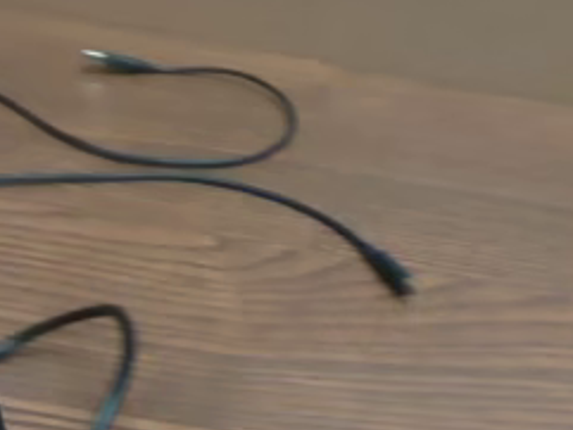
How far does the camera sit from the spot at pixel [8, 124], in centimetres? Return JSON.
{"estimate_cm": 49.1}
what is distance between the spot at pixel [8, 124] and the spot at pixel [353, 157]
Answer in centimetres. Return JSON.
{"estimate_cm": 21.0}
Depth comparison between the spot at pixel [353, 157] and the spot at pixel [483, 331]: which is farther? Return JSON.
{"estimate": "spot at pixel [353, 157]"}
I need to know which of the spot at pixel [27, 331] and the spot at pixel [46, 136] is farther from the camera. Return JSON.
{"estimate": "spot at pixel [46, 136]"}
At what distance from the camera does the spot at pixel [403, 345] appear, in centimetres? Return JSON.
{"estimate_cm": 35.3}
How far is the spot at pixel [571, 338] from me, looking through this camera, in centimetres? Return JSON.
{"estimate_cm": 36.4}
